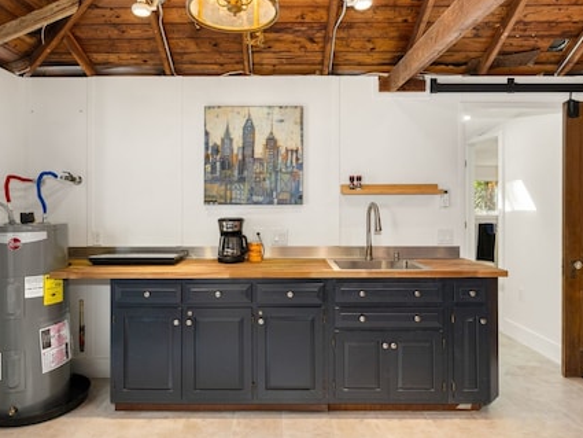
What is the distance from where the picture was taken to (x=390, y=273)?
3079 millimetres

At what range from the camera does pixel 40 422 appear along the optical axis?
2.93 meters

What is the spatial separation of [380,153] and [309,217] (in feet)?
2.75

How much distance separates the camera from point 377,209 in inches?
147

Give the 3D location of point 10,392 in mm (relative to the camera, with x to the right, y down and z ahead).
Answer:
(-1903, 1168, 2930)

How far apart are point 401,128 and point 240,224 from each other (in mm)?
1631

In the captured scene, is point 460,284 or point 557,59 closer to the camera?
point 460,284

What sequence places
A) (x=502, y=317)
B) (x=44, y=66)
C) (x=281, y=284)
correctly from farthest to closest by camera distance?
(x=502, y=317), (x=44, y=66), (x=281, y=284)

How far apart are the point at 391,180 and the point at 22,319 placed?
300 cm

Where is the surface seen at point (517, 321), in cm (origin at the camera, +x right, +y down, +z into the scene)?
(248, 112, 483)

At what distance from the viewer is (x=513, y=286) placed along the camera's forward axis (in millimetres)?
4876

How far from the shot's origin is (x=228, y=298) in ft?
10.1

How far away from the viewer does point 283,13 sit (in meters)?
3.26

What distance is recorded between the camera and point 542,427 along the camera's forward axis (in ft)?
9.69

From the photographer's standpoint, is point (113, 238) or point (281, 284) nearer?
point (281, 284)

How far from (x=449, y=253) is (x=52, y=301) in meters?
3.16

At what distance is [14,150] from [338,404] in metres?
3.28

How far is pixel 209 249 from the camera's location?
12.4 feet

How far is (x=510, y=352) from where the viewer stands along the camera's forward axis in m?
4.45

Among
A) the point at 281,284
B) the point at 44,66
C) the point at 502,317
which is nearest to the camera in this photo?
the point at 281,284

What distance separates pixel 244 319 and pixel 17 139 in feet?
8.12

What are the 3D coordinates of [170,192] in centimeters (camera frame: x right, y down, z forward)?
(-105, -23, 376)

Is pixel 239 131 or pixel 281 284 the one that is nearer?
pixel 281 284
